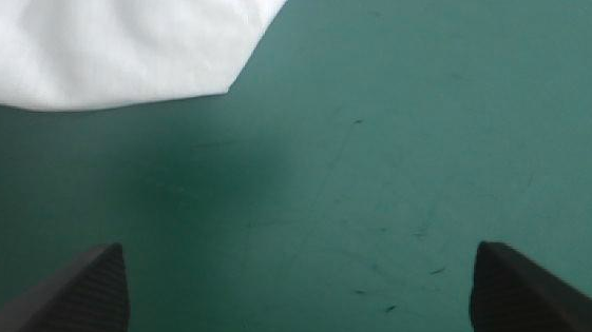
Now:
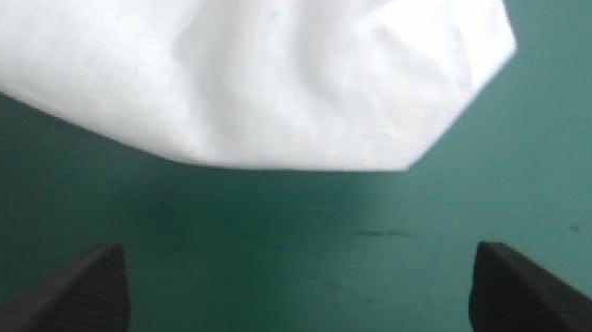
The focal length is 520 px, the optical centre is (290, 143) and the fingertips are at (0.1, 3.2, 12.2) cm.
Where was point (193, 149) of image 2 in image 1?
[46, 97]
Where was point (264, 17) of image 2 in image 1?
out of view
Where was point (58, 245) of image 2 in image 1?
out of view
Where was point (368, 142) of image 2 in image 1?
[189, 74]
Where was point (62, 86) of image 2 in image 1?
out of view
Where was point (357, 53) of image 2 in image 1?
[165, 6]
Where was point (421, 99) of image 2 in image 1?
[224, 36]
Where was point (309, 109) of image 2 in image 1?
[136, 53]
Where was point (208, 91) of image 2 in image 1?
[51, 51]
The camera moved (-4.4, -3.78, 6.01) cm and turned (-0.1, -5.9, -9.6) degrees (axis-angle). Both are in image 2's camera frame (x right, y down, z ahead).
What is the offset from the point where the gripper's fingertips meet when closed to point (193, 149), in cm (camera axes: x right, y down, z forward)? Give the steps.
Match in image 1: (46, 97)
Lens distortion: small
Without the rotation = (46, 97) rotated by (0.1, 5.9, 9.6) degrees = (119, 64)
Disparity in y = 64 − 149 = -85 px
Pixels from centre = 64 − 143 = -79 px
Depth = (focal length × move down − pixels from centre × move ahead) / disparity = (520 × (-3.78) − (-79) × 6.01) / (-85) = (-1965.6 − (-474.79)) / (-85) = -1490.81 / (-85) = 17.5 cm
Right of the camera = (x − centre x) × depth / focal length = (193 − 290) × 17.5 / 520 = -3.3 cm
Down from the camera = (y − centre y) × depth / focal length = (149 − 143) × 17.5 / 520 = 0.2 cm
From the fingertips = (right, down, depth) − fingertips = (-3.3, 0.2, 17.5) − (0.1, 3.2, 12.2) = (-3.4, -3.0, 5.3) cm
Between the fingers? no
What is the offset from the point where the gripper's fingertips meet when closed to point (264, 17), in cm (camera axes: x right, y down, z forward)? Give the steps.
Match in image 1: out of view, so can't triangulate
Depth ≈ 18.2 cm
Right of the camera = (x − centre x) × depth / focal length = (264 − 290) × 18.2 / 520 = -0.9 cm
Down from the camera = (y − centre y) × depth / focal length = (17 − 143) × 18.2 / 520 = -4.4 cm
From the fingertips = (right, down, depth) − fingertips = (-0.9, -4.4, 18.2) − (0.1, 3.2, 12.2) = (-1.0, -7.6, 6.0) cm
Between the fingers? no
